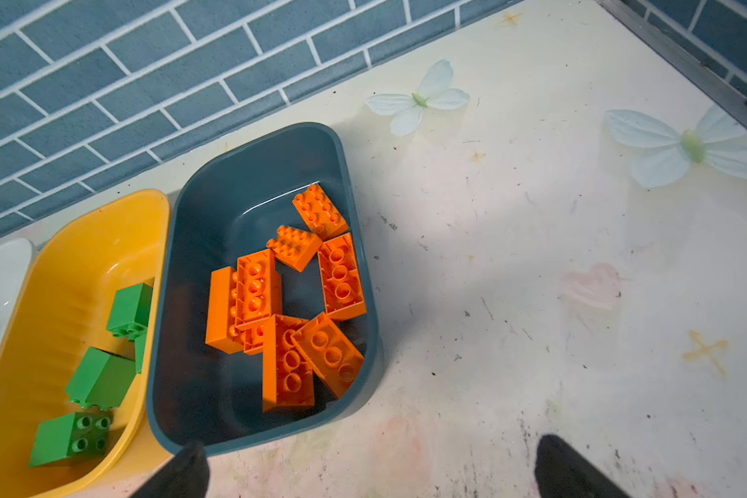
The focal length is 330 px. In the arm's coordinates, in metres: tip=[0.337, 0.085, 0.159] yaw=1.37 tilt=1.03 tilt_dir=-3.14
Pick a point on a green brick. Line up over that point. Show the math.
Green brick: pixel (72, 437)
Going straight down, the gripper lands at: (438, 465)
Error right in the picture: about -0.284 m
Error up in the picture: about 0.021 m
Picture right, in the arm's axes = (cos(yaw), sin(yaw)) = (cos(1.37), sin(1.37)) = (0.199, 0.980)
Picture up, in the arm's axes = (-sin(yaw), cos(yaw)) = (-0.980, 0.199)
Move = error right * picture right + error up * picture up = -0.284 * (0.199, 0.980) + 0.021 * (-0.980, 0.199) = (-0.077, -0.274) m
Goal = tip + move = (0.337, 0.085) + (-0.077, -0.274) = (0.260, -0.189) m
Length of the move = sqrt((-0.077)^2 + (-0.274)^2) = 0.285 m
Lined up before the move (within 0.02 m)? 0.285 >= 0.02, so no
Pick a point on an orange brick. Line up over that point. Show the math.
Orange brick: pixel (322, 342)
Going straight down, the gripper lands at: (438, 465)
Error right in the picture: about -0.075 m
Error up in the picture: about 0.076 m
Picture right, in the arm's axes = (cos(yaw), sin(yaw)) = (cos(1.37), sin(1.37)) = (0.199, 0.980)
Picture up, in the arm's axes = (-sin(yaw), cos(yaw)) = (-0.980, 0.199)
Move = error right * picture right + error up * picture up = -0.075 * (0.199, 0.980) + 0.076 * (-0.980, 0.199) = (-0.089, -0.058) m
Goal = tip + move = (0.337, 0.085) + (-0.089, -0.058) = (0.248, 0.027) m
Length of the move = sqrt((-0.089)^2 + (-0.058)^2) = 0.106 m
Lined up before the move (within 0.02 m)? 0.106 >= 0.02, so no
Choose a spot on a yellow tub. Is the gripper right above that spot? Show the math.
Yellow tub: pixel (105, 254)
Going straight down, the gripper lands at: (438, 465)
Error right in the picture: about -0.343 m
Error up in the picture: about 0.196 m
Picture right, in the arm's axes = (cos(yaw), sin(yaw)) = (cos(1.37), sin(1.37)) = (0.199, 0.980)
Picture up, in the arm's axes = (-sin(yaw), cos(yaw)) = (-0.980, 0.199)
Move = error right * picture right + error up * picture up = -0.343 * (0.199, 0.980) + 0.196 * (-0.980, 0.199) = (-0.260, -0.297) m
Goal = tip + move = (0.337, 0.085) + (-0.260, -0.297) = (0.077, -0.212) m
Length of the move = sqrt((-0.260)^2 + (-0.297)^2) = 0.395 m
Lined up (within 0.02 m)? 0.395 >= 0.02, so no
